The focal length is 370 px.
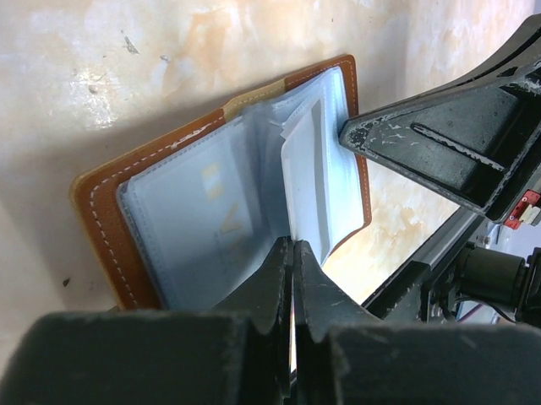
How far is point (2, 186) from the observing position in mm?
96

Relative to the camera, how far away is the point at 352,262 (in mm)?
239

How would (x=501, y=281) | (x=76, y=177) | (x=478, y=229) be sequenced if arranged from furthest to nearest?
(x=478, y=229) > (x=501, y=281) > (x=76, y=177)

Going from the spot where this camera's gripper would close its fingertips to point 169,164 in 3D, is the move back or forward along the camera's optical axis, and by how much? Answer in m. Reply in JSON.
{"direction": "back", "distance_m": 0.024}

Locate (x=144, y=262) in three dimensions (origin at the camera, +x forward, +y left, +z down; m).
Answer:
(0.124, 0.042, 0.020)

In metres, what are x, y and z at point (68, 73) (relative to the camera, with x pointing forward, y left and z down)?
(0.102, 0.055, -0.035)

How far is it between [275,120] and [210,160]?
0.034m

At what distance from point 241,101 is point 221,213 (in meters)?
0.044

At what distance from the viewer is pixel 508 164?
0.164m

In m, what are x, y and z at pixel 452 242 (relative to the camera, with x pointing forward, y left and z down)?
(0.385, -0.198, 0.044)

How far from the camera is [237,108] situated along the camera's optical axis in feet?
0.472

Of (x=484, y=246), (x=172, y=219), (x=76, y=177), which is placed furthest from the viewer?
(x=484, y=246)

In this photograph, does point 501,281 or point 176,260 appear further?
point 501,281

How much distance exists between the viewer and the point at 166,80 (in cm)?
12.2

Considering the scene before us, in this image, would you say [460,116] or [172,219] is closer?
[172,219]

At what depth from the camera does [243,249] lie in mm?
158

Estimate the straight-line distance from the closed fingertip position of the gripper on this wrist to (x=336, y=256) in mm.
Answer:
83

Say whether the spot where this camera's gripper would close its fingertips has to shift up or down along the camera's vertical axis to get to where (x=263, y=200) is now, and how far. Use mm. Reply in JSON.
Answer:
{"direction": "up", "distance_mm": 20}

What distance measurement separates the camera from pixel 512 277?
1.176ft

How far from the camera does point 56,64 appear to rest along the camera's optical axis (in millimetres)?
99

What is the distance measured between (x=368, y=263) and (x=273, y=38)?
169mm

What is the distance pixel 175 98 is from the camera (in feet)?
0.412

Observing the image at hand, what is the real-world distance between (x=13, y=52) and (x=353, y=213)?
172 millimetres

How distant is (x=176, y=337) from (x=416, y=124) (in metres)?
0.166

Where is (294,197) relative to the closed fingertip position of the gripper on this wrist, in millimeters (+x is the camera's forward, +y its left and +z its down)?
(16, -2, -21)

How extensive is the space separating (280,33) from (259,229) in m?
0.084

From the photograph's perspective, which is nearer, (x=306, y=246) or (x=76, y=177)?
(x=76, y=177)
